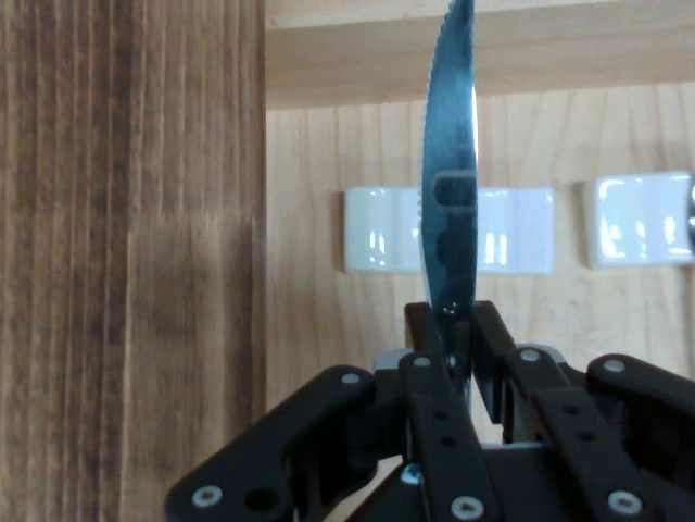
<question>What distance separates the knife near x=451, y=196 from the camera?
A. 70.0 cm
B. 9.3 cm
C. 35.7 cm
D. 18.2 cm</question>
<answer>D.</answer>
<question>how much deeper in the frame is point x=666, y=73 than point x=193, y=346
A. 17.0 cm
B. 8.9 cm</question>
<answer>B.</answer>
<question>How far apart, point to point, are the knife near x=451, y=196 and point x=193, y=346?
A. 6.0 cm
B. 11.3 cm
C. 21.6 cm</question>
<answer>B.</answer>
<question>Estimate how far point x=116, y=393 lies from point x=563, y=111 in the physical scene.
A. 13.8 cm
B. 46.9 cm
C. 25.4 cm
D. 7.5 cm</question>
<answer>C.</answer>
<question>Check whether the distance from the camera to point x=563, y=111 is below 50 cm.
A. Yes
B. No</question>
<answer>A.</answer>
